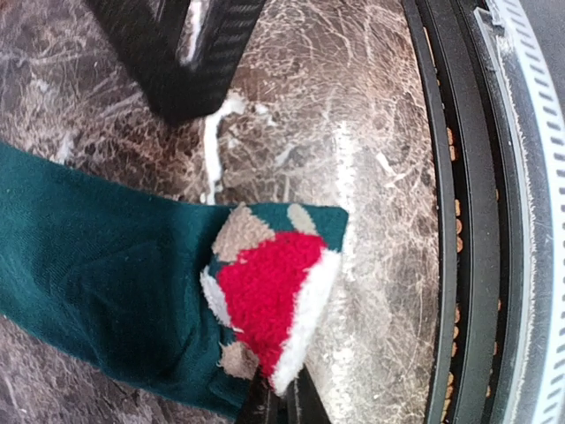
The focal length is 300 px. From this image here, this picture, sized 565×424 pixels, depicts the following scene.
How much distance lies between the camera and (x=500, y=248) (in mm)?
124

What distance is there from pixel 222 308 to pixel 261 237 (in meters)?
0.026

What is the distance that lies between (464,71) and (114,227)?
190 millimetres

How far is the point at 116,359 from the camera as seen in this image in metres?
0.093

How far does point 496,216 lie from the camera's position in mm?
124

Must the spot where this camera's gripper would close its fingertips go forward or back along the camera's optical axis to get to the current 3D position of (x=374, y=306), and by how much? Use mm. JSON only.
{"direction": "forward", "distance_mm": 24}

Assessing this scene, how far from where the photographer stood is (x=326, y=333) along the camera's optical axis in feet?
0.366

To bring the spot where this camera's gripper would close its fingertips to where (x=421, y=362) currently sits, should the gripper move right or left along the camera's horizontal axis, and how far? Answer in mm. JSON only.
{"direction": "right", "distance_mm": 63}

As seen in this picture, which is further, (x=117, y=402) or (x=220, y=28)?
(x=117, y=402)

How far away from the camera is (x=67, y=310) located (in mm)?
95

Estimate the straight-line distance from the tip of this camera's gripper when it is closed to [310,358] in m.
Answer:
0.023

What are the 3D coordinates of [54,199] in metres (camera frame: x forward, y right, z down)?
(0.103, -0.092, -0.006)

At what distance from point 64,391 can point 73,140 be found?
0.115 m

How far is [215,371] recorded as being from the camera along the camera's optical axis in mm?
100

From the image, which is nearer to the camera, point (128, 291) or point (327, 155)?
point (128, 291)

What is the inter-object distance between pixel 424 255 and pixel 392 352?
43mm

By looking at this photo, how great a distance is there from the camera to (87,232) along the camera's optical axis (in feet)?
0.330

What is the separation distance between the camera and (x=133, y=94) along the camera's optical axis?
118 millimetres

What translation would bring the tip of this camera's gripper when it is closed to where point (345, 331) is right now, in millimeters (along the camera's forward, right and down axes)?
(22, 26, -5)

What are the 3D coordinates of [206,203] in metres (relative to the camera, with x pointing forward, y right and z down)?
(0.114, -0.026, -0.004)

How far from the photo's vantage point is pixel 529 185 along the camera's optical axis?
0.412ft

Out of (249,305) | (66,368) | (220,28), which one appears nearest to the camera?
(220,28)

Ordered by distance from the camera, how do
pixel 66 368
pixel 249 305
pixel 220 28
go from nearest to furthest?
pixel 220 28
pixel 249 305
pixel 66 368

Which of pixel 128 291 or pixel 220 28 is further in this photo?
pixel 128 291

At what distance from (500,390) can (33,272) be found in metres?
0.233

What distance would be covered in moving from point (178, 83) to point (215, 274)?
0.053m

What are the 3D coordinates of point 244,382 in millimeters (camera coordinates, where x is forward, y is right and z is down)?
(96, -11, 60)
